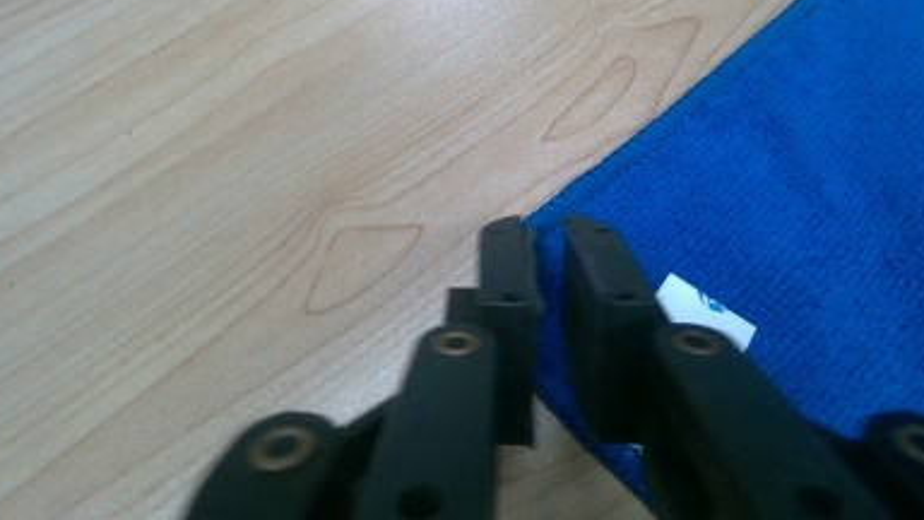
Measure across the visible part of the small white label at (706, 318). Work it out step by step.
Actual size ≈ 1.8 cm
Edges: (660, 289), (749, 346)
Apparent size = √((749 − 660)² + (346 − 289)²) = 106 px
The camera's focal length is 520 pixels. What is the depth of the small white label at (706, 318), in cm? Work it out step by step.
Depth = focal length × actual size ÷ apparent size = 520 × 1.8 ÷ 106 = 8.8 cm
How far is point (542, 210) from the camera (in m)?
0.115
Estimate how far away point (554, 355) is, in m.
0.091
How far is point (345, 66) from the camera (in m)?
0.140
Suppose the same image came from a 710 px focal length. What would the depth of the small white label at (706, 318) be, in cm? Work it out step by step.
Depth = focal length × actual size ÷ apparent size = 710 × 1.8 ÷ 106 = 12.1 cm
